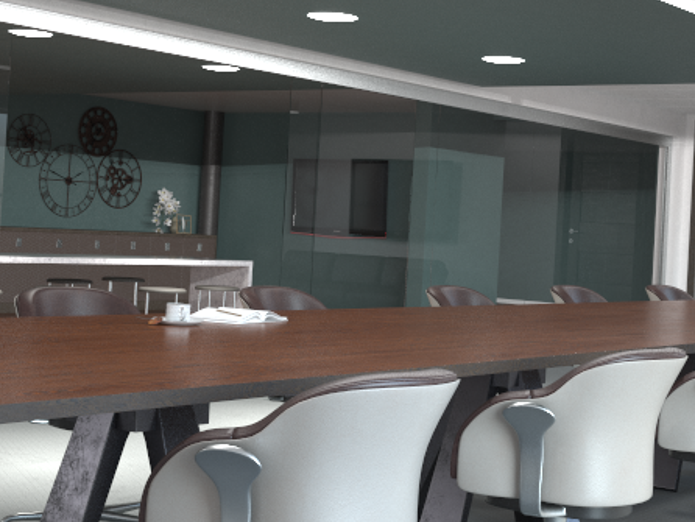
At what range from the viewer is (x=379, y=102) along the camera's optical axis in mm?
8930

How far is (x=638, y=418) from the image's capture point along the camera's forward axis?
10.3 ft

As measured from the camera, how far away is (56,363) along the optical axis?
9.08 ft

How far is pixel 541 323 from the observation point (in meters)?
4.75

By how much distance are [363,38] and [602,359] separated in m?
4.68

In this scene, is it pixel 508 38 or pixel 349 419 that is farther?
pixel 508 38

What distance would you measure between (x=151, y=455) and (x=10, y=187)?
439 inches

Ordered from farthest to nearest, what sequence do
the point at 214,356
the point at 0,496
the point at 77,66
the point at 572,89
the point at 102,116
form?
the point at 102,116 → the point at 572,89 → the point at 77,66 → the point at 0,496 → the point at 214,356

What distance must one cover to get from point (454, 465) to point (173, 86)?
26.8 ft

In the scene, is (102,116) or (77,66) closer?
(77,66)

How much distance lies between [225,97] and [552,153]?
4.36 metres

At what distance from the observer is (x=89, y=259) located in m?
9.35

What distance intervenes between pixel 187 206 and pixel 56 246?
225 centimetres

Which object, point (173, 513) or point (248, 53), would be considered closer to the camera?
point (173, 513)

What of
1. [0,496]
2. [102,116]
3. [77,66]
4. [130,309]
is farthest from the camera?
[102,116]

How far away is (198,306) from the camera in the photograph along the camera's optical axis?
10.3 m

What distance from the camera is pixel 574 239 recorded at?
36.3ft

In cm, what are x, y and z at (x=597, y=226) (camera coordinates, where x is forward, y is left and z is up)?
(1135, -207, 28)

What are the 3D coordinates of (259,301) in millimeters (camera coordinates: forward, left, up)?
(5070, 317, -146)

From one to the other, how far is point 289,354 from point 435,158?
21.0 ft

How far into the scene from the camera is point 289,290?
5322mm

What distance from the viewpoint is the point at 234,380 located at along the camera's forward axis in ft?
8.58

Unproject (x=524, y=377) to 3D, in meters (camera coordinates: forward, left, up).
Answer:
(4.46, -0.57, -0.38)
